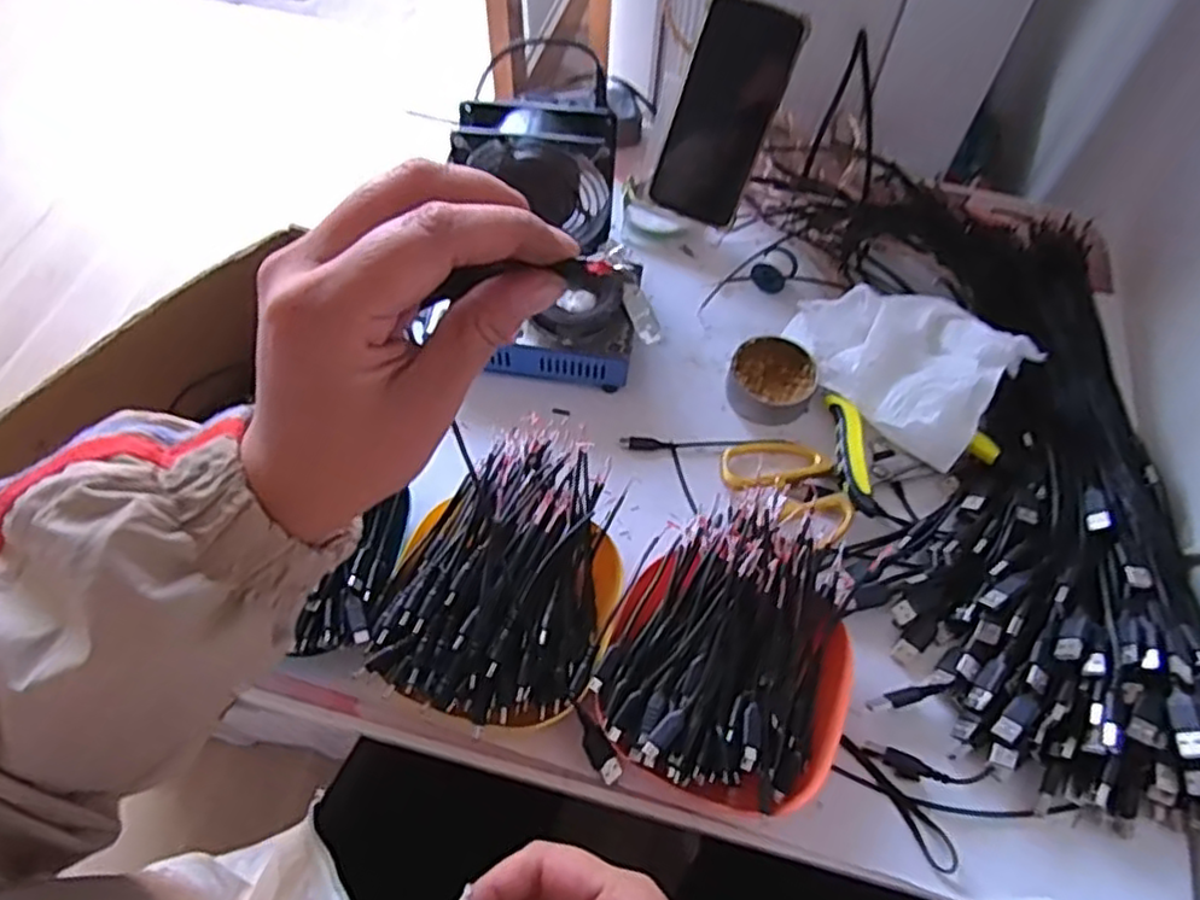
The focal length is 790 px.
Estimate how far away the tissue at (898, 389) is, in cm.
57.5
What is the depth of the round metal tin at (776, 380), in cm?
58.6
